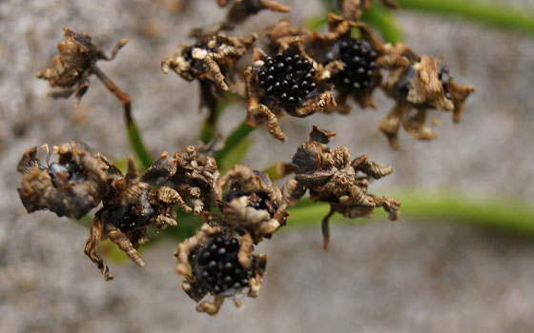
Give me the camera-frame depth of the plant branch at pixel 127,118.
The camera is 4.9 inches from the plant branch at pixel 127,118.
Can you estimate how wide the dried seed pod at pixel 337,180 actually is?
Looks like 0.6 inches.
